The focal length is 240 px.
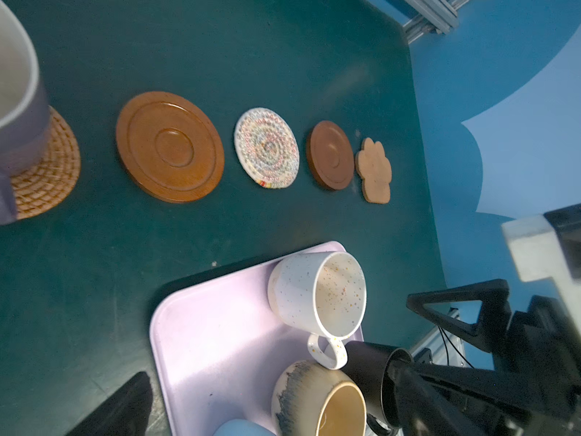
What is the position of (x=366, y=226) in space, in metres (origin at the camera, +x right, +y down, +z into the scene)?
(0.142, 0.019, 0.476)

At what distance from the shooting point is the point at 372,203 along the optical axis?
1.638ft

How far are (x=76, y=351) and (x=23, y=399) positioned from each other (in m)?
0.041

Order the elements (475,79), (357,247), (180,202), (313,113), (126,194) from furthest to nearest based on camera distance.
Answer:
(475,79) > (357,247) > (313,113) > (180,202) > (126,194)

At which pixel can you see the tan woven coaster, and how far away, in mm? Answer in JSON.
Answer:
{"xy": [45, 177], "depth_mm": 186}

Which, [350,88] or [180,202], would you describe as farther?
[350,88]

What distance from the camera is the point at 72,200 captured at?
199 mm

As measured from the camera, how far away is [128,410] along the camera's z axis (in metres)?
0.067

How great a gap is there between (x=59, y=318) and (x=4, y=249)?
0.206 feet

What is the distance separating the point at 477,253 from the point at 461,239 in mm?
47

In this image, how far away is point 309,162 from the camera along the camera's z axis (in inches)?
15.44

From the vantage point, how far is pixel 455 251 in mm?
679

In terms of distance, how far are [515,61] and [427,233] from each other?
14.50 inches

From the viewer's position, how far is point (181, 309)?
0.787 feet

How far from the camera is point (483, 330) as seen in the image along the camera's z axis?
0.222 metres

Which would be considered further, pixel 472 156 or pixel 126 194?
pixel 472 156

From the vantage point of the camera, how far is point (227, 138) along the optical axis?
308mm

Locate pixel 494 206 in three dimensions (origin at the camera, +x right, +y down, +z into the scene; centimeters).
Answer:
(47.9, -2.1, 62.0)
